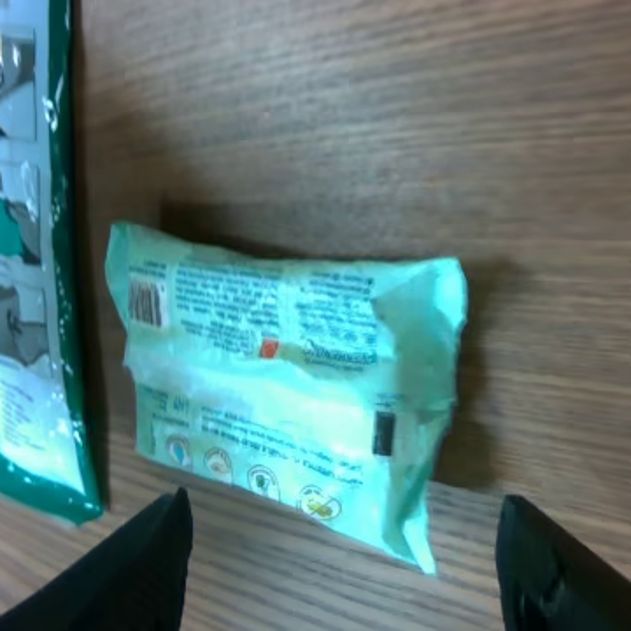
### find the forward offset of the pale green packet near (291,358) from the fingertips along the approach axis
Something like 5.8 cm.

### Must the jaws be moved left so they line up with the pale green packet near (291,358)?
Yep.

